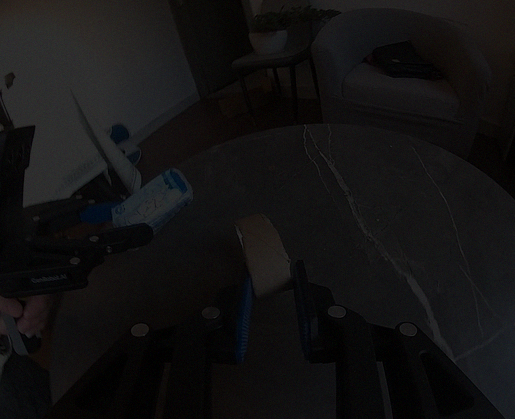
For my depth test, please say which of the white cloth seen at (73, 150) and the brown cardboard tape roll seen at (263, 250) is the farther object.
the white cloth
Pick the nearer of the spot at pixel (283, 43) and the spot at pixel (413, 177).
the spot at pixel (413, 177)
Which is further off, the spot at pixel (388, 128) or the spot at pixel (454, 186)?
the spot at pixel (388, 128)
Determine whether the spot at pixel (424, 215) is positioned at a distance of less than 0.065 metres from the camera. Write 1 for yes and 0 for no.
0
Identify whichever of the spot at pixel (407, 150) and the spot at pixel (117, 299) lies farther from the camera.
the spot at pixel (407, 150)
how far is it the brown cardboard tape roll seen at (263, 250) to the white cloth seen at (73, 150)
roughly 0.669 metres
